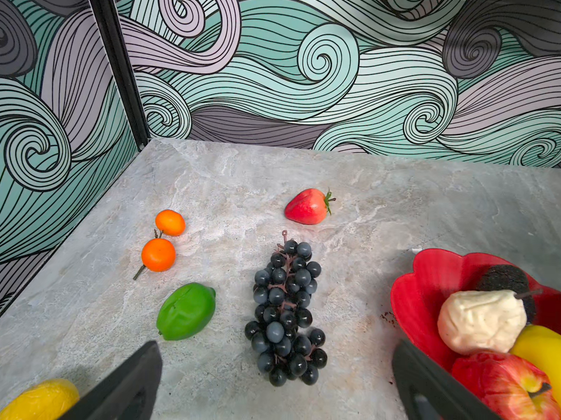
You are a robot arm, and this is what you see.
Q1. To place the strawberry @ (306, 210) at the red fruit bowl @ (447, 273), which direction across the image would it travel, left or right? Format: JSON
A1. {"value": "right"}

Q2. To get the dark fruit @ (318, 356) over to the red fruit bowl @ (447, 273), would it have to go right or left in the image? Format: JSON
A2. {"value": "right"}

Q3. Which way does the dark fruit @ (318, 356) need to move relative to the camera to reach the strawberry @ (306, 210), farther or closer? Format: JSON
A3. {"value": "farther"}

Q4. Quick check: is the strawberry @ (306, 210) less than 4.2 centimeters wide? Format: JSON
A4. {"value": false}

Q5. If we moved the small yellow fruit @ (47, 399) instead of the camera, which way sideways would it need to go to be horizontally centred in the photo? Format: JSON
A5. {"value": "right"}

